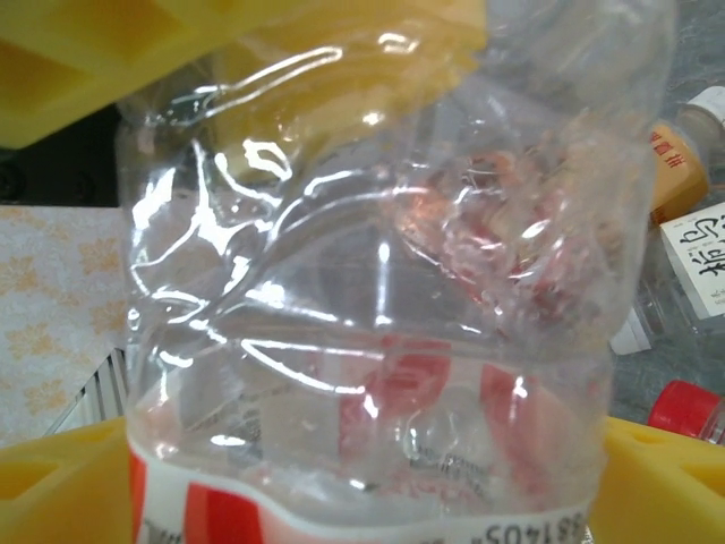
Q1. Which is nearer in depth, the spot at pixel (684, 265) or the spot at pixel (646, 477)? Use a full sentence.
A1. Looking at the spot at pixel (684, 265) and the spot at pixel (646, 477), the camera sits closer to the spot at pixel (646, 477).

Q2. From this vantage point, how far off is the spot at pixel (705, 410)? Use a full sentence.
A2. Relative to the camera, the spot at pixel (705, 410) sits at a depth of 17.7cm.

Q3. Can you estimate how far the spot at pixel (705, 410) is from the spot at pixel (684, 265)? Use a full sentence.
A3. The straight-line distance between the spot at pixel (684, 265) and the spot at pixel (705, 410) is 6.7cm.

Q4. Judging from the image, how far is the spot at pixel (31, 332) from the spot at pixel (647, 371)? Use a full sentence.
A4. The real-world distance between the spot at pixel (31, 332) and the spot at pixel (647, 371) is approximately 68.3cm.

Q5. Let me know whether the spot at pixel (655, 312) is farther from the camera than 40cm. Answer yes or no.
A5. No

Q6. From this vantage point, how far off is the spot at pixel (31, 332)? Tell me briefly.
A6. The spot at pixel (31, 332) is at a depth of 57.5cm.

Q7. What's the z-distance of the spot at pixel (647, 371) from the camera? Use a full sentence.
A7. In camera coordinates, the spot at pixel (647, 371) has a depth of 23.8cm.

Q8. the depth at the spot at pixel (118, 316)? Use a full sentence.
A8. The estimated depth of the spot at pixel (118, 316) from the camera is 62.9cm.

